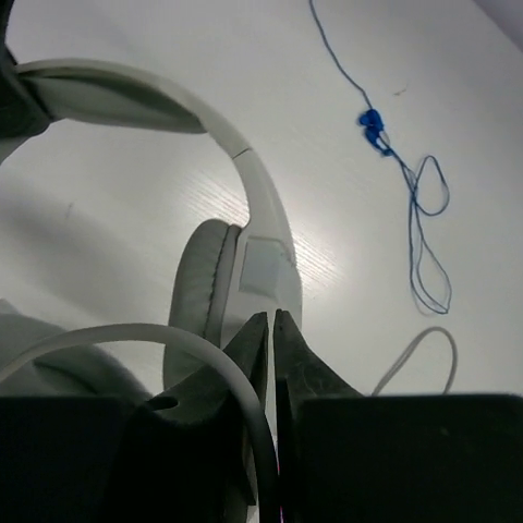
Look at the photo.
The sideways direction that takes the gripper away from the white ear cup at pixel <205, 267> is right.
Toward the white ear cup at pixel <205, 267>, the headphones at pixel <236, 272> needs a camera-frame move of 1.3 cm to the left, 0.2 cm up and 0.1 cm forward.
